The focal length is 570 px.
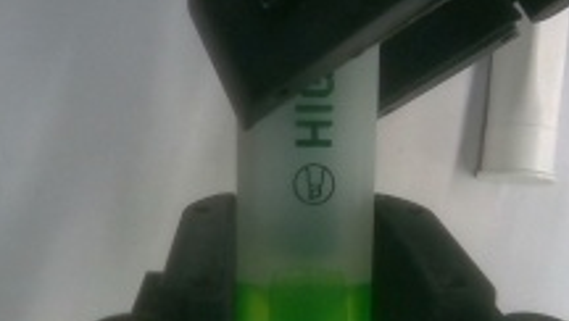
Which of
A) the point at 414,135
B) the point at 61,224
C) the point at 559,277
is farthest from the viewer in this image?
the point at 559,277

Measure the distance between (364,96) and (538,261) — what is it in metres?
0.195

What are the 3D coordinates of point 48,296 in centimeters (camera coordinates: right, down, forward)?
(-6.1, 3.5, 14.3)

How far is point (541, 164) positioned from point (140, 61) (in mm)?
140

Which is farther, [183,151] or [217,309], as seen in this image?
[183,151]

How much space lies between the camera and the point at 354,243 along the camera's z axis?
79mm

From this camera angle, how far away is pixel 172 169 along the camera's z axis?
16.0 centimetres

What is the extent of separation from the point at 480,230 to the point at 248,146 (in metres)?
0.169

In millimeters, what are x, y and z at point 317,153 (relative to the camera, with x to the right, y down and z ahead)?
(4, -1, 78)

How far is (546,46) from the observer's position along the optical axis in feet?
0.690

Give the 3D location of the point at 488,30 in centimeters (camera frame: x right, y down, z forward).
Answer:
(3.7, -2.3, 10.7)

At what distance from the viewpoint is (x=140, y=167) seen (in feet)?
0.511

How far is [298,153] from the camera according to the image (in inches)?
3.07

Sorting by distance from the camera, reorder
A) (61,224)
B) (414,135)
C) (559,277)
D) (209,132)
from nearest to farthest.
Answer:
(61,224) → (209,132) → (414,135) → (559,277)

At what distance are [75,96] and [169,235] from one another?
0.046 metres

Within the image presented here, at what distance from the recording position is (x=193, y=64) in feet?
0.537

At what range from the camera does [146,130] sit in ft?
0.514

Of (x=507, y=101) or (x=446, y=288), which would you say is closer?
(x=446, y=288)

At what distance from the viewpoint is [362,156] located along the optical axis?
0.263 feet

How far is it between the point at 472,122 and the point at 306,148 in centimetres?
16.0

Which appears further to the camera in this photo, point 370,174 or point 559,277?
point 559,277

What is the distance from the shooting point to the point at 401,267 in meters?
0.079

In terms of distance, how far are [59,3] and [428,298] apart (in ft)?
0.394
